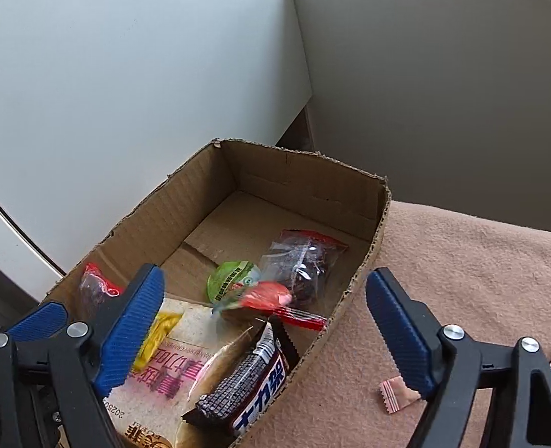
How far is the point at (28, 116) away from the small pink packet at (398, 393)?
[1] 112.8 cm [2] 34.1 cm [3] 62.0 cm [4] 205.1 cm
2
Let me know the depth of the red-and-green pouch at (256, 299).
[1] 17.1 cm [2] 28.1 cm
1
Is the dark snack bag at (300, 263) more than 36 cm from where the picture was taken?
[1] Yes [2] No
2
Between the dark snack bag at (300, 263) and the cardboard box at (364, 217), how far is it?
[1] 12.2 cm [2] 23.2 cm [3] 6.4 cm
3
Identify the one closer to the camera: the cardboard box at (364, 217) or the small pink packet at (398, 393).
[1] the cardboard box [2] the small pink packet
2
